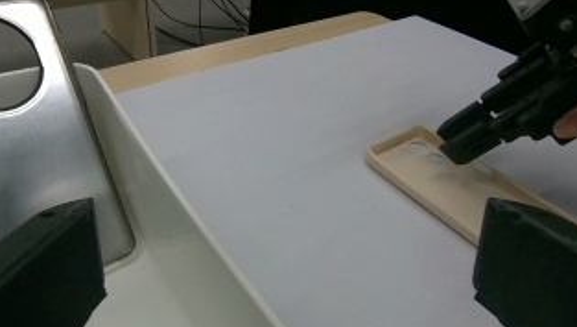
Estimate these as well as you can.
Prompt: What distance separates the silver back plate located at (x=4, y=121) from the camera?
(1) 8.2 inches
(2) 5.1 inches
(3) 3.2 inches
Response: 1

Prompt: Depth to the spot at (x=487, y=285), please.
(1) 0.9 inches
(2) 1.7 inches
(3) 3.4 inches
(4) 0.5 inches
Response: 3

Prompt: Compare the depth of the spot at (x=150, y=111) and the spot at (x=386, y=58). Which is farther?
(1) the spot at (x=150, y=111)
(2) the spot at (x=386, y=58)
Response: 2

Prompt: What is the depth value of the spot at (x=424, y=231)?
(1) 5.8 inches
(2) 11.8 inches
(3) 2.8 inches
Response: 2

